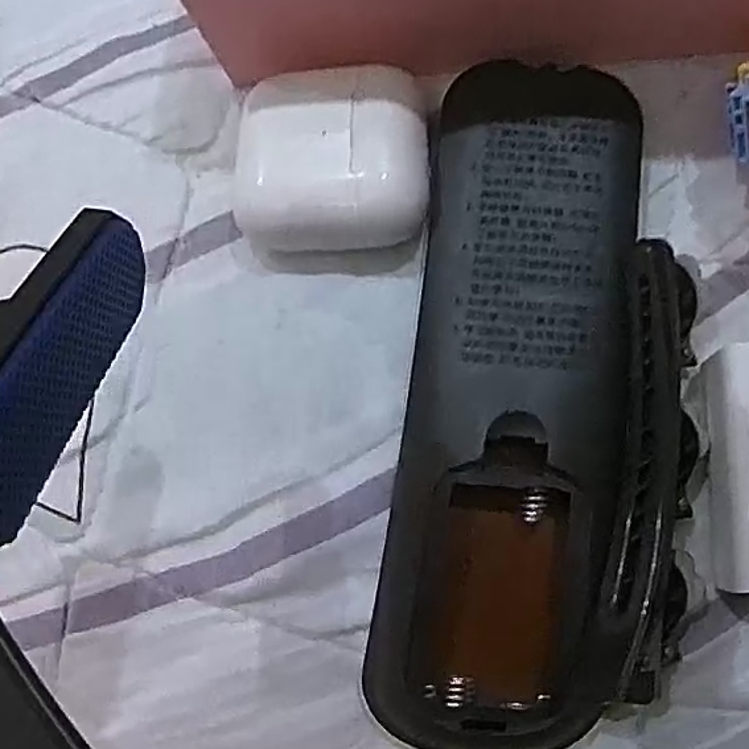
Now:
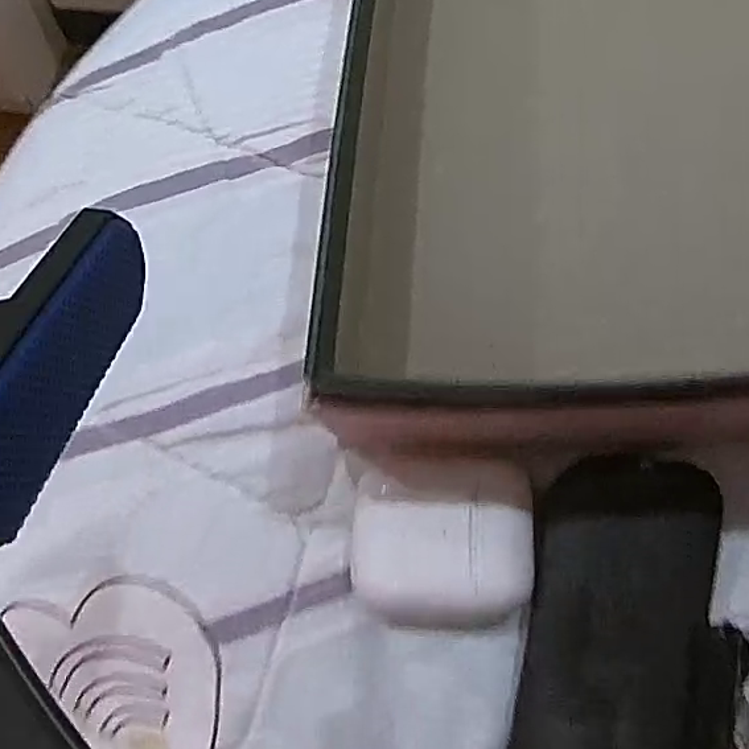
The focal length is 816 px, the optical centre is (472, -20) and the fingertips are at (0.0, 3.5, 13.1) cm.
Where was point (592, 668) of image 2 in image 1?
[501, 301]
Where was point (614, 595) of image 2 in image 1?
[523, 209]
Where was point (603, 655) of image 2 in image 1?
[512, 285]
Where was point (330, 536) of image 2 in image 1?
[218, 178]
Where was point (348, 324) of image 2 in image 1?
out of view
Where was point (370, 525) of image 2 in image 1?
[248, 137]
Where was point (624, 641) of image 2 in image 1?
[537, 266]
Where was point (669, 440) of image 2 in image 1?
[578, 44]
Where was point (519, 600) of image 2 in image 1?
[413, 215]
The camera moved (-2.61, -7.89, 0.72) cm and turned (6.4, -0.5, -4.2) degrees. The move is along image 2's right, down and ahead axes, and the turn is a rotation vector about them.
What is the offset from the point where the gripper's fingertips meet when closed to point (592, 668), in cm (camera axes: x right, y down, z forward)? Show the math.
In image 1: (501, 301)
Lens distortion: too large to triangulate
Depth ~ 13.5 cm
Right of the camera ~ 2.7 cm
Down from the camera ~ 15.7 cm
From the fingertips = (right, down, depth) - fingertips = (2.7, 15.7, 13.5) - (0.0, 3.5, 13.1) = (2.7, 12.2, 0.4) cm
If I closed now, would that point be between the fingertips? no
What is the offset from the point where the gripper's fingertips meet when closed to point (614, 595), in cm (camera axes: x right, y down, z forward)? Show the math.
In image 1: (523, 209)
Lens distortion: too large to triangulate
Depth ~ 14.9 cm
Right of the camera ~ 3.3 cm
Down from the camera ~ 14.4 cm
From the fingertips = (right, down, depth) - fingertips = (3.3, 14.4, 14.9) - (0.0, 3.5, 13.1) = (3.3, 10.9, 1.8) cm
If I closed now, would that point be between the fingertips? no
